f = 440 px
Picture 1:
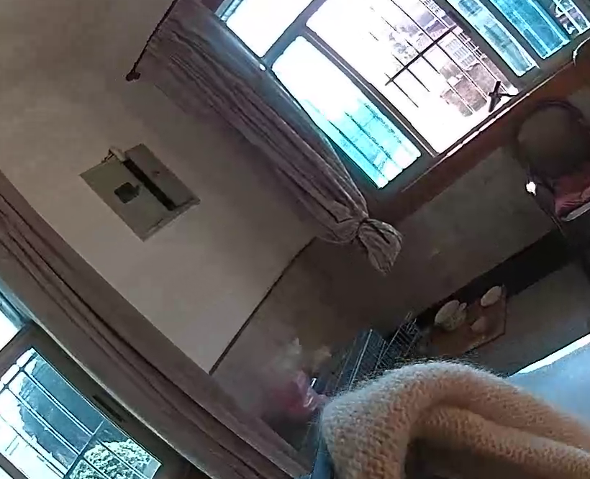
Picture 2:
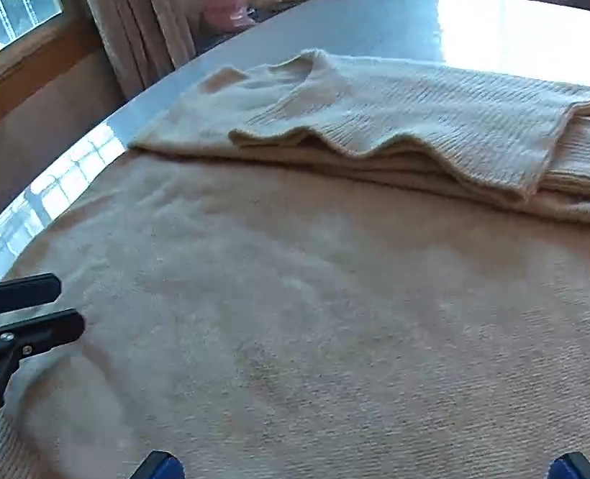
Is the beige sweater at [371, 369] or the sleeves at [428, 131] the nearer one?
beige sweater
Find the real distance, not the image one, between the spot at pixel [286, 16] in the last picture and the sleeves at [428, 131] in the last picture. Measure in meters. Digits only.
0.58
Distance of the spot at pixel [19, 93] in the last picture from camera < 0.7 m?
no
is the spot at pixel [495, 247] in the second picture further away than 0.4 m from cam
no
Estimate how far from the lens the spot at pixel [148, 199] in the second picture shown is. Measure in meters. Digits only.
0.32
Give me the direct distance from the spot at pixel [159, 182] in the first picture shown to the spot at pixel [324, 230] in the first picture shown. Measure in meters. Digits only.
1.19
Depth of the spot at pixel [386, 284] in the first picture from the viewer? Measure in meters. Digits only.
2.97
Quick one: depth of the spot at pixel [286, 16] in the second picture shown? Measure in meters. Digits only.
0.72
